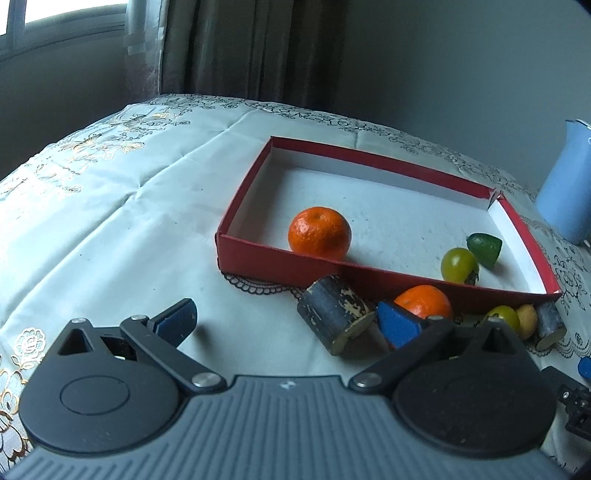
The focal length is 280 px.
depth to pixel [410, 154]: 17in
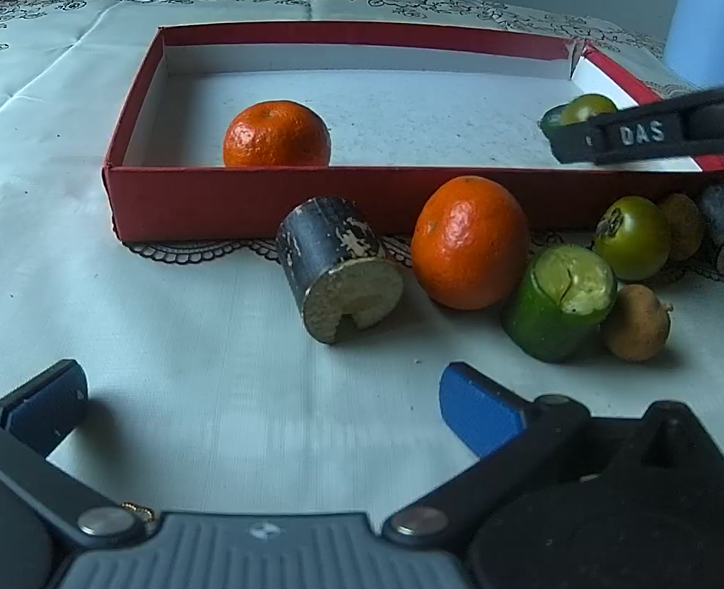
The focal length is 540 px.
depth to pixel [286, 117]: 8in
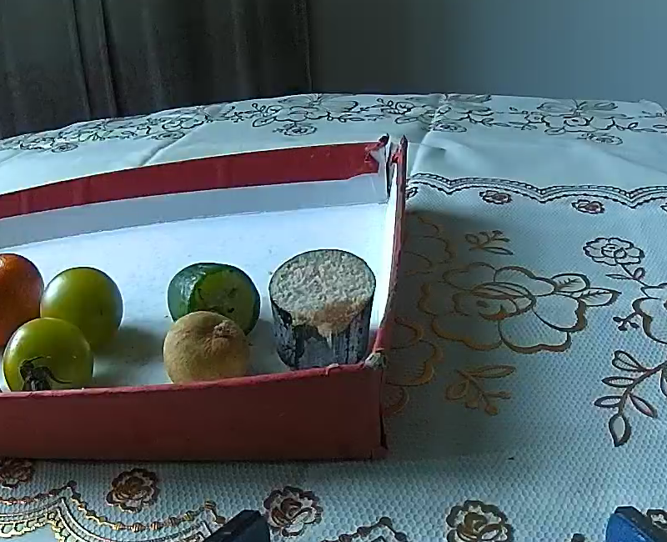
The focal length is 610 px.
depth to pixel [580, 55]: 39in
